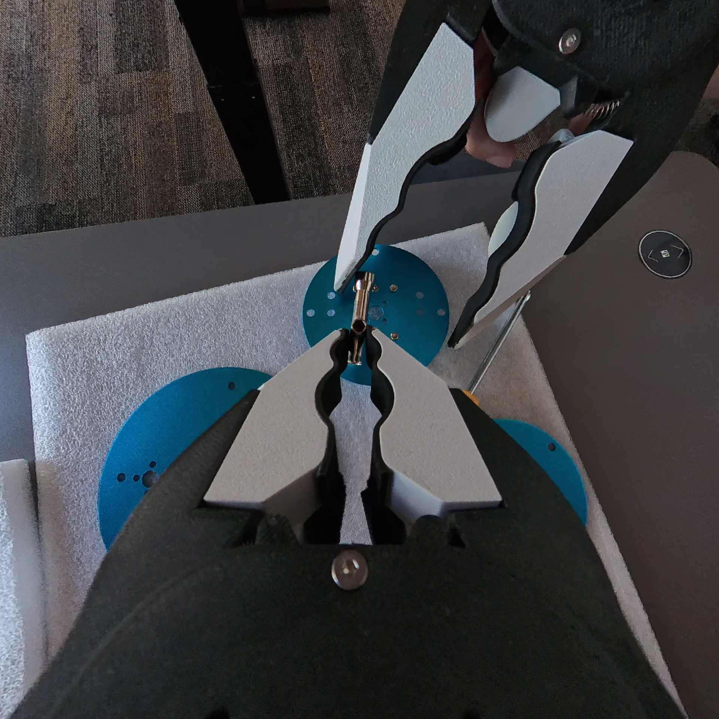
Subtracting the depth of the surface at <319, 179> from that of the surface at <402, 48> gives -92 cm.
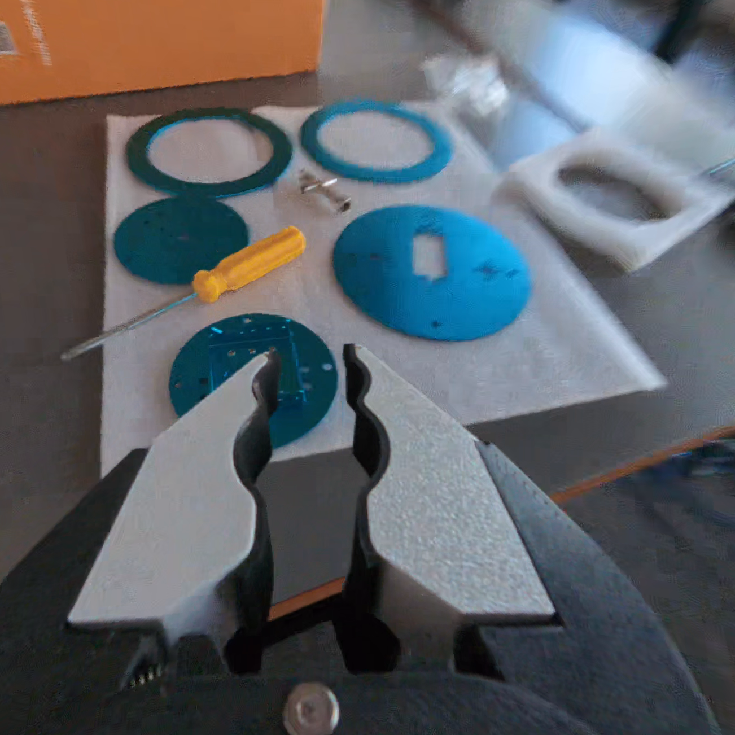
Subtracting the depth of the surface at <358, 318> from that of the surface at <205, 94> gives 14 cm.
